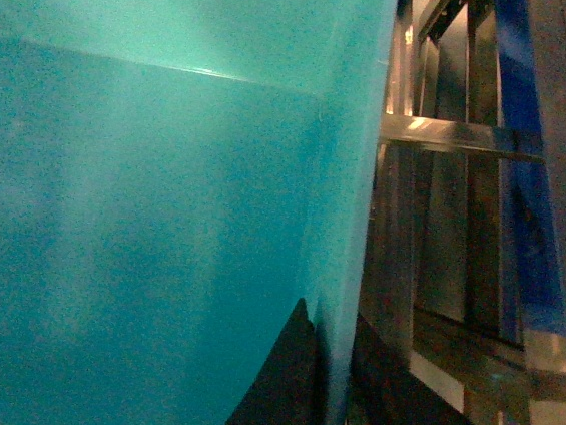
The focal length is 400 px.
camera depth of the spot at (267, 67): 19.8 cm
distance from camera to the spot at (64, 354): 17.8 cm
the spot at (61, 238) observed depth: 19.0 cm
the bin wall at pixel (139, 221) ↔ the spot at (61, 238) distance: 3.7 cm
